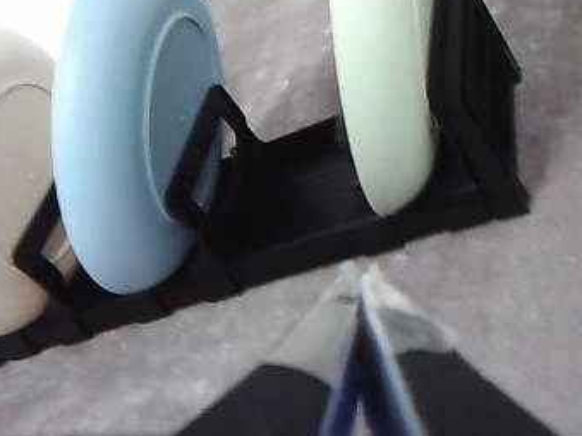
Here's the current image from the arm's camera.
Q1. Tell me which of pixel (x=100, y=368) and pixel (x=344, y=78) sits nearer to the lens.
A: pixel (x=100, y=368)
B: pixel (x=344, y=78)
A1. B

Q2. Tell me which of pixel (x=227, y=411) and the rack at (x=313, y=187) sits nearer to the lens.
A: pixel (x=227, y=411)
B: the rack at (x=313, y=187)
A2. A

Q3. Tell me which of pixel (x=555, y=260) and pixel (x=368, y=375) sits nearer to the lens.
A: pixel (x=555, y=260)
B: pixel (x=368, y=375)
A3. B

